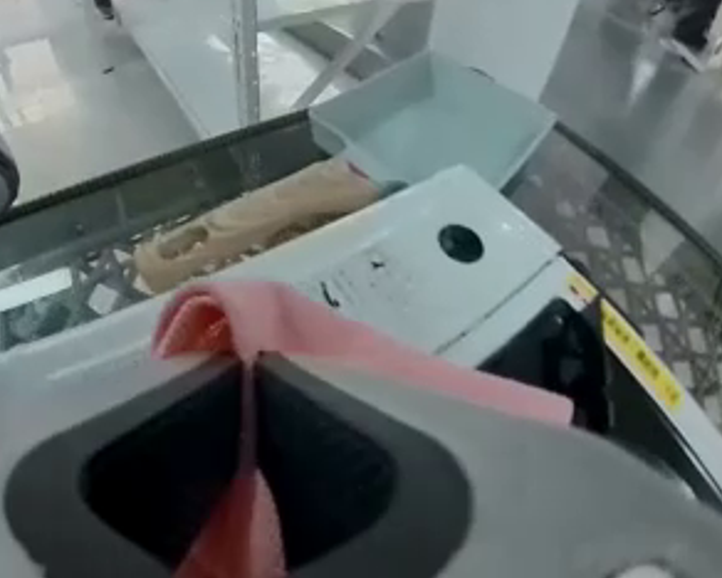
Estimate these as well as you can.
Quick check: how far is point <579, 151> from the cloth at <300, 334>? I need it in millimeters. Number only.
404

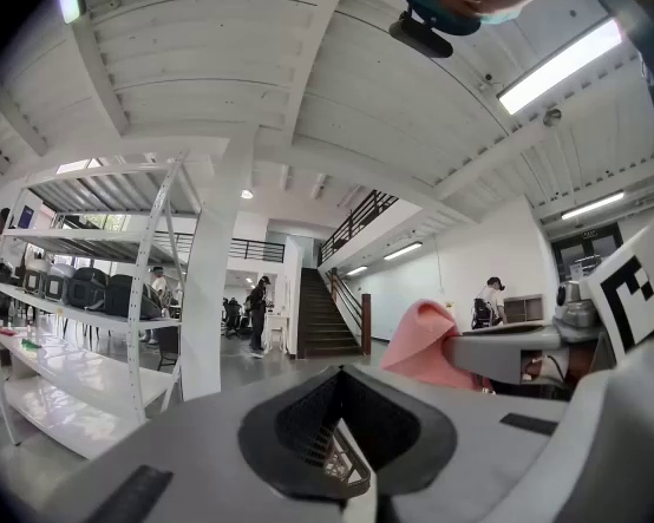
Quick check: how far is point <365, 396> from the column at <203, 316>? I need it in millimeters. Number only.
1320

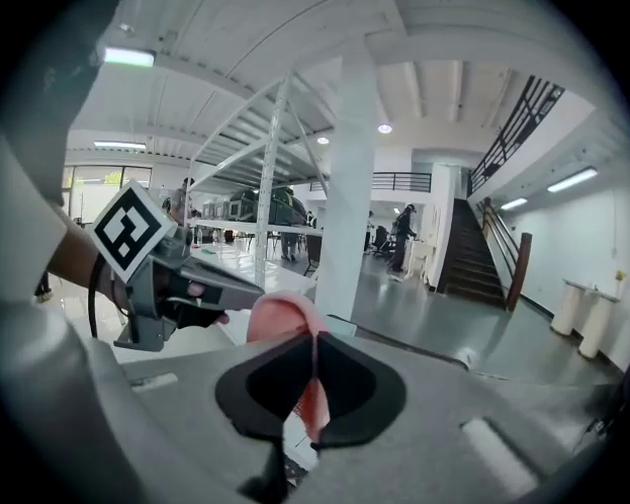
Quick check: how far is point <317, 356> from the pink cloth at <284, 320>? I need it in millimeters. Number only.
37

